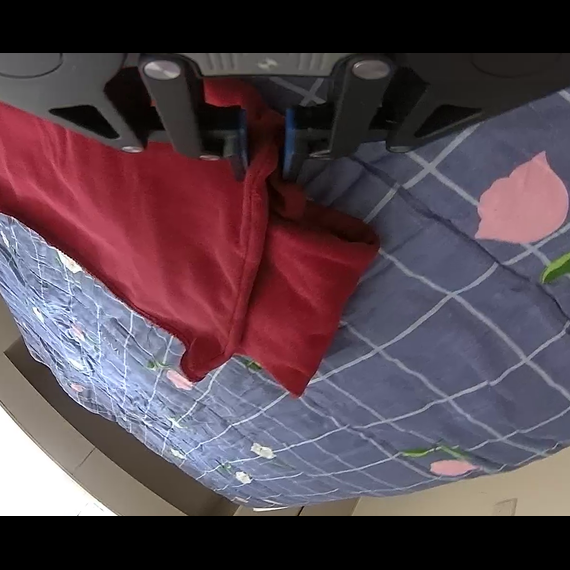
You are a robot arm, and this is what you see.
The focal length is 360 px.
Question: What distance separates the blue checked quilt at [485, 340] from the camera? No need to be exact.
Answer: 7 inches.

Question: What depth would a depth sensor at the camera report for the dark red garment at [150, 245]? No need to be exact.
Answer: 9 inches.

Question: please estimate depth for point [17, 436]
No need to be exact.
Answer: 61 inches.

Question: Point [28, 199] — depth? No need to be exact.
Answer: 12 inches.

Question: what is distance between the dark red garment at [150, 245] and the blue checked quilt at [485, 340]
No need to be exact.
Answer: 9 inches.

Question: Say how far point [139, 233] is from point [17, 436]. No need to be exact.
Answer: 88 inches.

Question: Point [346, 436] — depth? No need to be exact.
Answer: 13 inches.

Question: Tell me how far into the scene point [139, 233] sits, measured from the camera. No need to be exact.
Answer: 8 inches.

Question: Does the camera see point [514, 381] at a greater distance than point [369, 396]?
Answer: No.

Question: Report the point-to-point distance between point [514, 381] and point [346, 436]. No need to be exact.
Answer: 8 inches.

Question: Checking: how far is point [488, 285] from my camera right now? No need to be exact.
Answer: 6 inches.

